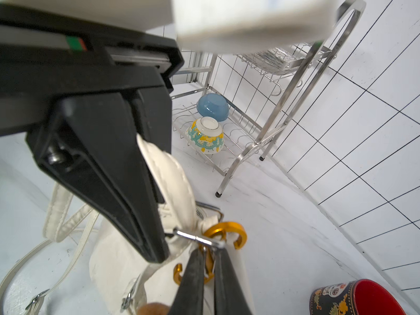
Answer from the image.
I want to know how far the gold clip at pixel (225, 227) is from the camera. 4.3 in
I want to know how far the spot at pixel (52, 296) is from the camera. 11.1 in
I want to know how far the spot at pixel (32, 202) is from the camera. 13.9 in
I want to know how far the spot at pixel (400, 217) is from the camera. 16.8 in
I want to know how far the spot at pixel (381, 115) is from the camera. 16.2 in
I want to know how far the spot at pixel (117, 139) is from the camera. 2.9 in
